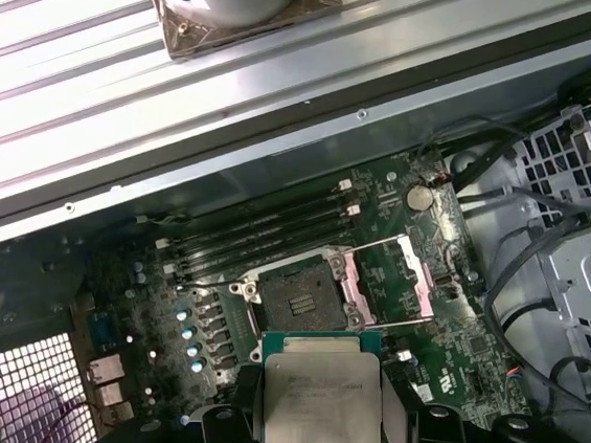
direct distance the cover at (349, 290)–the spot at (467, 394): 122 mm.
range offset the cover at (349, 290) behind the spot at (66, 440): 63 mm.
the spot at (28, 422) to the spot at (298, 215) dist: 218 mm.
